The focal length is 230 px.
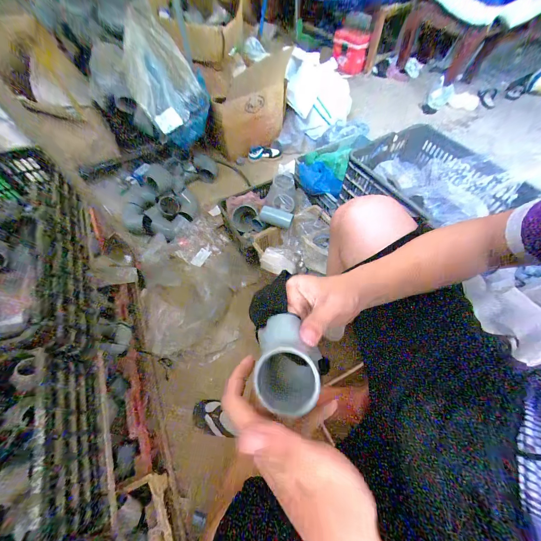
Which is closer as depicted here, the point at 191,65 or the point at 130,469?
the point at 130,469

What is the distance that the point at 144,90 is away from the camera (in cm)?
102.5

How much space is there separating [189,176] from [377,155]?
1.028 metres

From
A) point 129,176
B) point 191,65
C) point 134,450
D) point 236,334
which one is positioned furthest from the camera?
point 129,176

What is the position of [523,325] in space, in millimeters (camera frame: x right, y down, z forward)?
(642, 138, 592)

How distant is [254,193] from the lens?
1.125 metres

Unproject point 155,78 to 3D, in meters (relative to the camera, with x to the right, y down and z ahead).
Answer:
(-0.501, -0.840, 1.019)

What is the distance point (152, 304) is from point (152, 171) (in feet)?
2.683

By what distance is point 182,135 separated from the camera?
1200mm

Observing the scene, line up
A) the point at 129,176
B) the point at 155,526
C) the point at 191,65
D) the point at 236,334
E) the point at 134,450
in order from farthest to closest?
the point at 129,176
the point at 191,65
the point at 236,334
the point at 134,450
the point at 155,526

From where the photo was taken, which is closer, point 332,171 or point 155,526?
point 155,526

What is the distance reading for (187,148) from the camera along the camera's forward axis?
126.1 centimetres

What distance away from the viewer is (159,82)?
103.1 cm

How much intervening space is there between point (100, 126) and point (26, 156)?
53.7 centimetres

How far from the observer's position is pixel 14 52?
3.106ft

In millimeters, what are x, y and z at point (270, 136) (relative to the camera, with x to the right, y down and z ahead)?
(-1, -889, 1553)

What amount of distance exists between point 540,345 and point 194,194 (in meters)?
1.568

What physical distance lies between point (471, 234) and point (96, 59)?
5.065ft

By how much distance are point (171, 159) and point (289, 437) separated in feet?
4.882

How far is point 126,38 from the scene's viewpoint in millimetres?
976

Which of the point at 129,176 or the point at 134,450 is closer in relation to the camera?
the point at 134,450

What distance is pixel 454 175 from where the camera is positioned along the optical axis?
30.33 inches

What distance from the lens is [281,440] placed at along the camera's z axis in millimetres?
125
